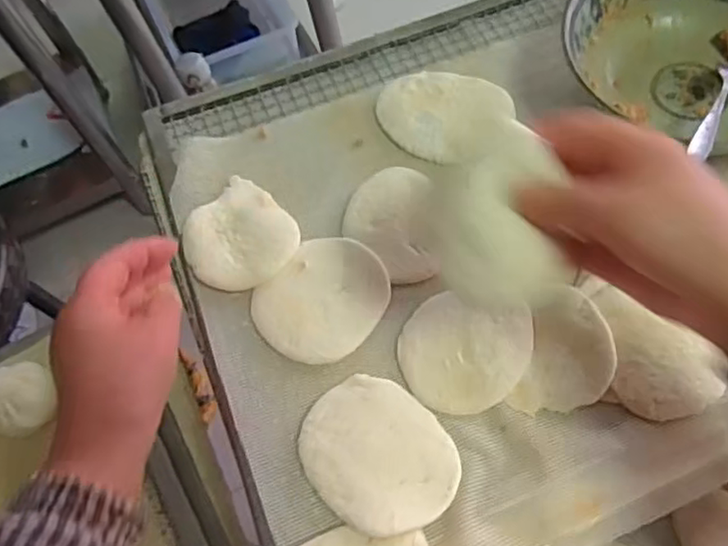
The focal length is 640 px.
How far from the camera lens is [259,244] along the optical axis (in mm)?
460

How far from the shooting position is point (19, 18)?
1194 millimetres

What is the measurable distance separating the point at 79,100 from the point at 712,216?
135.0cm

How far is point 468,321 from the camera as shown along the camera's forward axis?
40.6 centimetres

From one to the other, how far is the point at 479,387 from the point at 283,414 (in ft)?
0.404

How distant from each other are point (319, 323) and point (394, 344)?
5.2cm

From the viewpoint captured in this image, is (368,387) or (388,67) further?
(388,67)

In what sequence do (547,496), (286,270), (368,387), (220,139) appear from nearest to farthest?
(547,496) → (368,387) → (286,270) → (220,139)

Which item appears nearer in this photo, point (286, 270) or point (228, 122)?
point (286, 270)

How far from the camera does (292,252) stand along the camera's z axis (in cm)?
45.5

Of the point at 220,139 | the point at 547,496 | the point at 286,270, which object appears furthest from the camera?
the point at 220,139

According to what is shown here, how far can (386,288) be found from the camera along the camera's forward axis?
435 mm

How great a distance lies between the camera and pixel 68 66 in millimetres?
1282

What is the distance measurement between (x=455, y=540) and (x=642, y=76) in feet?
1.238

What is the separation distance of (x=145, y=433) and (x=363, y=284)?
0.548 ft

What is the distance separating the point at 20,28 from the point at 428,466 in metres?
1.178

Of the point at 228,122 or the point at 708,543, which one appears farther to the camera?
the point at 228,122

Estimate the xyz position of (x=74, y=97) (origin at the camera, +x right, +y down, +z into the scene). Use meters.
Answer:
(-0.557, -0.340, 1.341)

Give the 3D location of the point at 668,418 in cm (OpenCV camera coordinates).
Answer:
(18.3, 8.8, 36.5)

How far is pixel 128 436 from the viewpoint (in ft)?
1.071

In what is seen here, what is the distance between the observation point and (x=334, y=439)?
387 mm

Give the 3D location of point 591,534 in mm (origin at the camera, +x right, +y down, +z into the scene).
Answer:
(134, 154, 360)

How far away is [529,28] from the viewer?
54.8 cm
